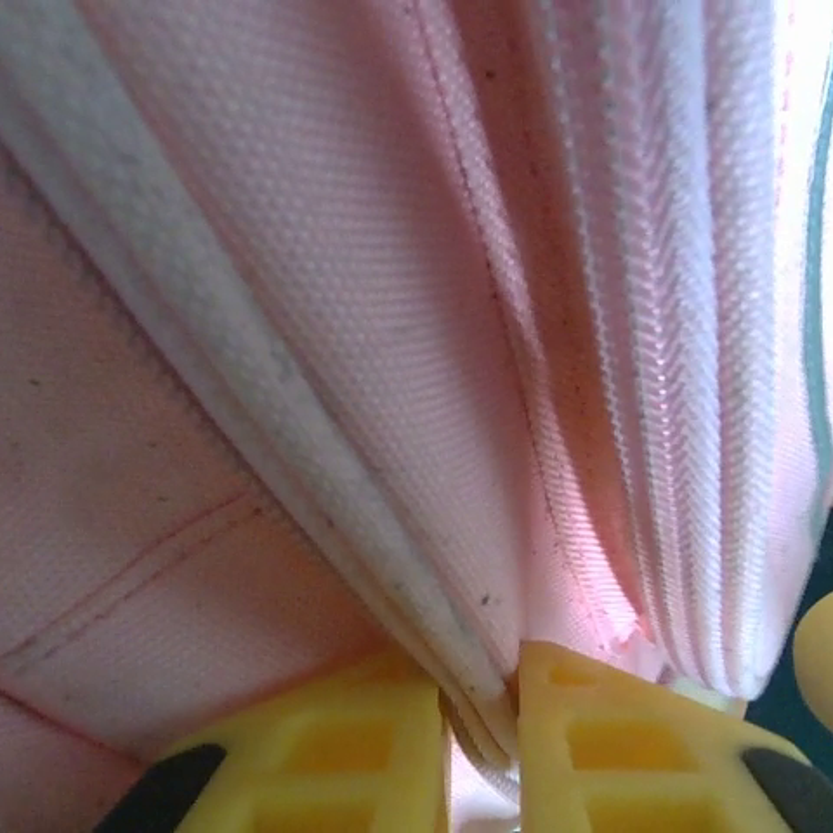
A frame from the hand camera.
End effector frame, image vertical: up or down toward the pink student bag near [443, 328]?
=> Up.
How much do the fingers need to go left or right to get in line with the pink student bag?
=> Left 4 millimeters.
